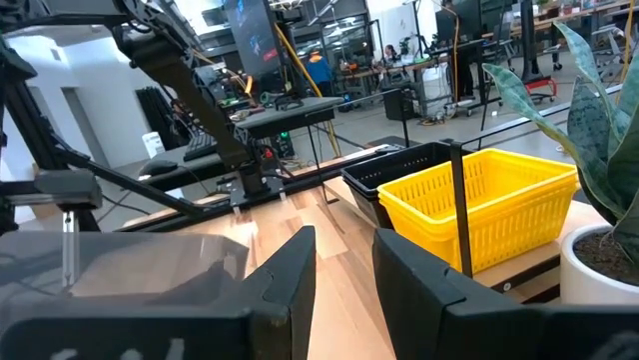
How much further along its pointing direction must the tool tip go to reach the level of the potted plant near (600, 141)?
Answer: I'd say 13.1 centimeters.
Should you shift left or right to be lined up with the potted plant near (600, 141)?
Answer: Looks like right.
